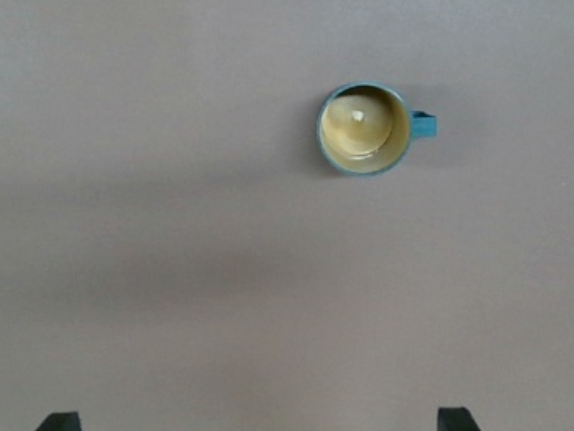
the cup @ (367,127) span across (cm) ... 9.3
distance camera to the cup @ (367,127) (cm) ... 60.7
